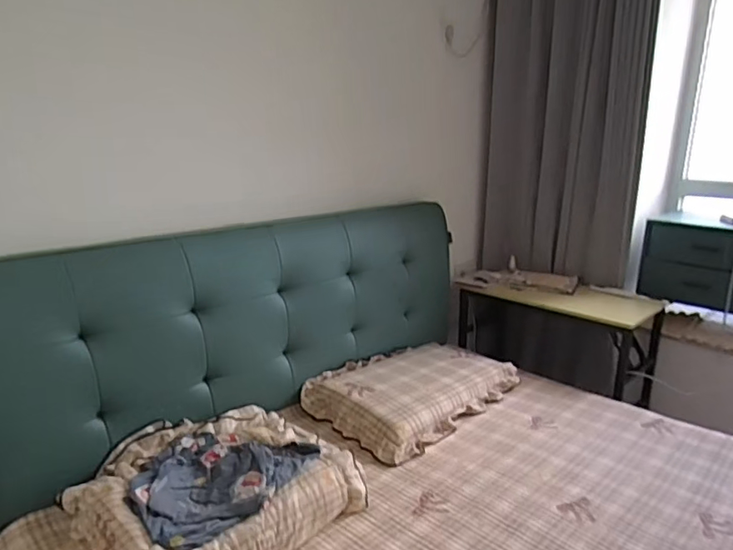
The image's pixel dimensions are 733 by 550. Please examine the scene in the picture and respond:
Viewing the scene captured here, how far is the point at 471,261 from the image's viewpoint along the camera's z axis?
2682 millimetres

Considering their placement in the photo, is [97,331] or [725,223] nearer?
[97,331]

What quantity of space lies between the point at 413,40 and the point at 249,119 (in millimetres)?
779

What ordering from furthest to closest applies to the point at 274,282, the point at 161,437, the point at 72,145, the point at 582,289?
the point at 582,289
the point at 72,145
the point at 274,282
the point at 161,437

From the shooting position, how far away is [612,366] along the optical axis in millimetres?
2181

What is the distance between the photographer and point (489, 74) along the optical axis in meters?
2.46

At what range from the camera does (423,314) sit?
2.22 meters

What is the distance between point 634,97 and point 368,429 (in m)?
1.63

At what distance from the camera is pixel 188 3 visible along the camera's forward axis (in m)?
2.13

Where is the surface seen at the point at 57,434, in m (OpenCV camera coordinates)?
(-0.751, 0.390, 1.312)

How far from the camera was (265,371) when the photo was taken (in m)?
1.69

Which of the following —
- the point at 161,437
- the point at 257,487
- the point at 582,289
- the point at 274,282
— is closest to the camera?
the point at 257,487

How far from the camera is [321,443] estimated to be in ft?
4.78

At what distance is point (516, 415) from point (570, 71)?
1442 mm

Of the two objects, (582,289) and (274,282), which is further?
(582,289)

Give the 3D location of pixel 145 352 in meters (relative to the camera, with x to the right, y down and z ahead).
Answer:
(-0.585, 0.209, 1.435)

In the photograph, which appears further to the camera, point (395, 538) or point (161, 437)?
point (161, 437)

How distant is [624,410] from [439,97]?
1480 mm

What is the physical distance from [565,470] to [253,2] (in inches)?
78.86

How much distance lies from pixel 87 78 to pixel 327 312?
1285 mm

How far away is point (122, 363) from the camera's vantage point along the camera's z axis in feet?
4.60

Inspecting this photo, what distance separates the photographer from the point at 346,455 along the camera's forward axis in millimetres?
1385

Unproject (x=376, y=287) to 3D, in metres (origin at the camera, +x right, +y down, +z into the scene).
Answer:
(0.036, 0.048, 1.996)
